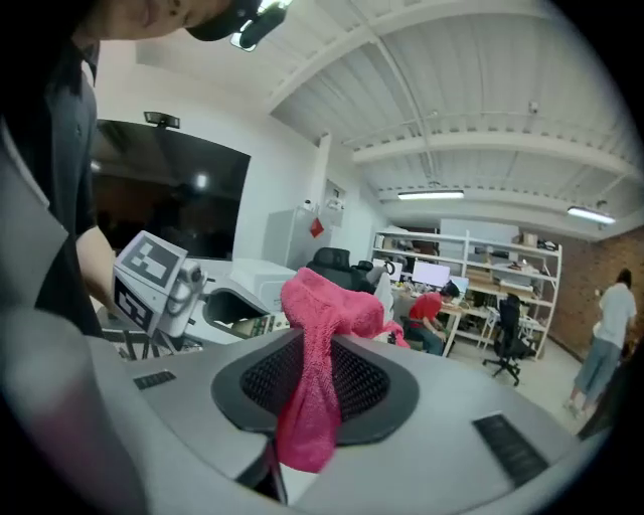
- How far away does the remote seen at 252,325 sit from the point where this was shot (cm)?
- Around 19.3 cm.
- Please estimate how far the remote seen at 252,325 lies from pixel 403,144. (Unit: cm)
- Close to 254.3 cm.
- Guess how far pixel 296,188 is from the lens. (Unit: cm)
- Maybe 188.4 cm.
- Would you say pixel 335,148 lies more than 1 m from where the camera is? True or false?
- True
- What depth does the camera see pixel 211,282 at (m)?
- Estimated at 0.188 m.
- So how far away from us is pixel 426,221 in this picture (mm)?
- The camera is 3683 mm from pixel 426,221.
